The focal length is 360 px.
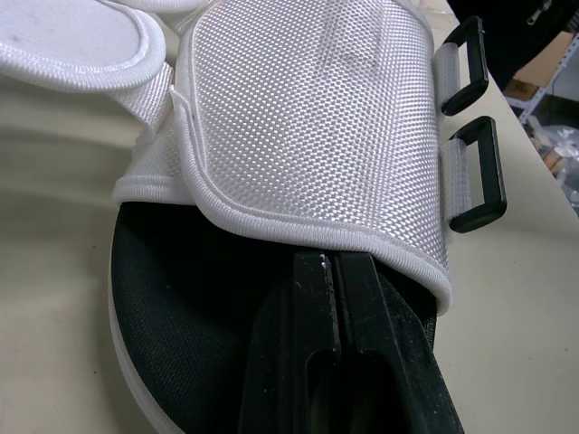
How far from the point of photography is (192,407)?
80mm

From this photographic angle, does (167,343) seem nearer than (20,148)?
Yes

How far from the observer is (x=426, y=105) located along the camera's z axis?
11.4 cm

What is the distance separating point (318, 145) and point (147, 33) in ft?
0.229

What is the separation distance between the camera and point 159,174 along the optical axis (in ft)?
0.334

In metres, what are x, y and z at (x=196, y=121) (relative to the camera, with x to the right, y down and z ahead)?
(-0.026, -0.026, 0.098)

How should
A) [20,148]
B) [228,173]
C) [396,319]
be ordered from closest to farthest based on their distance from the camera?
[396,319] < [228,173] < [20,148]

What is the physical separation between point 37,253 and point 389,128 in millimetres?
116

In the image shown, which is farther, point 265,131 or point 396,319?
point 265,131

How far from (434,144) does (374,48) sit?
0.117ft

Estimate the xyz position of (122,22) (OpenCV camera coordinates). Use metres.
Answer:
(-0.051, -0.058, 0.106)

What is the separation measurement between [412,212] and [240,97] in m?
0.056

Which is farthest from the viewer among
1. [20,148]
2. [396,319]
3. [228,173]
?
[20,148]

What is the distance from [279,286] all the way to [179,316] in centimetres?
3.5

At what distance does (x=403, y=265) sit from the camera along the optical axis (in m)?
0.082

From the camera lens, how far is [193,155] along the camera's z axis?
0.093m

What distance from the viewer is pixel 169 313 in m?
0.092

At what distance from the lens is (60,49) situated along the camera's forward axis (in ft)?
0.273

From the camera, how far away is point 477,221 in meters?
0.093

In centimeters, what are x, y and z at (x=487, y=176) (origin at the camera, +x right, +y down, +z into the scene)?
(5.4, -1.1, 9.8)

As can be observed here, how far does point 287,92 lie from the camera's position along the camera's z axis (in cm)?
9.7

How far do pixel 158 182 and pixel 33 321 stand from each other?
0.054m
